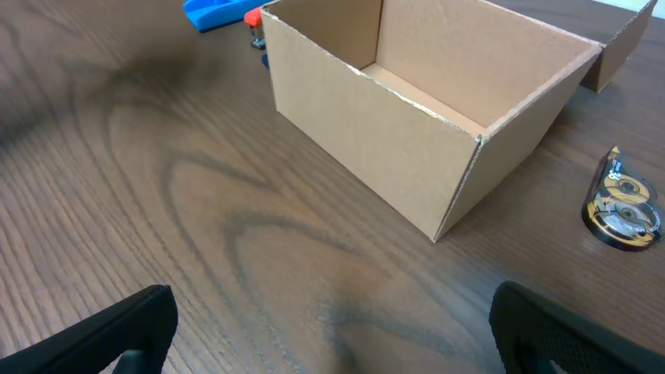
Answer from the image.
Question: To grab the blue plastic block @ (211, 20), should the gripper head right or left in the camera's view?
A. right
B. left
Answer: B.

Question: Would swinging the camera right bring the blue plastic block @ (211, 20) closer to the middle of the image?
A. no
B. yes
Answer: A.

